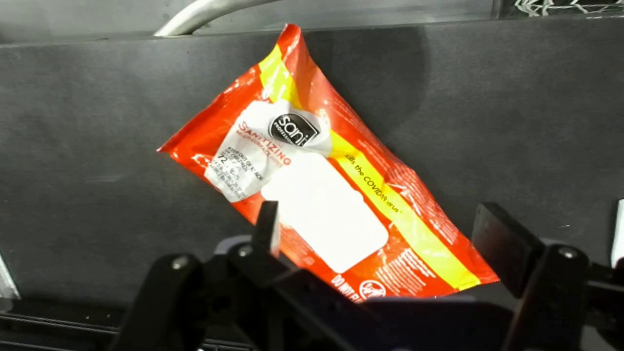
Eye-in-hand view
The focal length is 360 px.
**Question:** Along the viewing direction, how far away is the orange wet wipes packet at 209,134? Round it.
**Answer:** about 0.29 meters

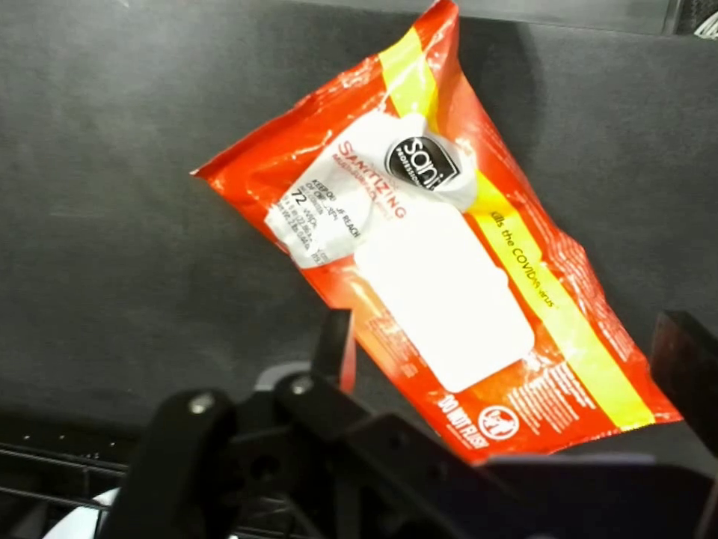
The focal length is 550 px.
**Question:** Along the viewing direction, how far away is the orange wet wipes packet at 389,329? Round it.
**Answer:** about 0.32 meters

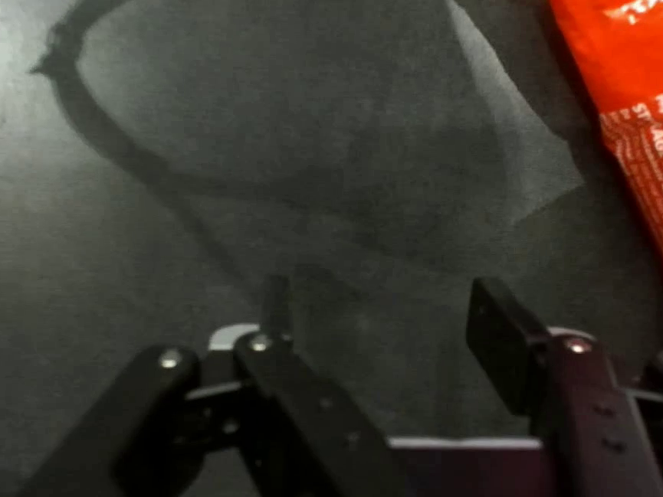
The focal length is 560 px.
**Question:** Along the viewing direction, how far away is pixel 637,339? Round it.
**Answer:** about 0.21 meters

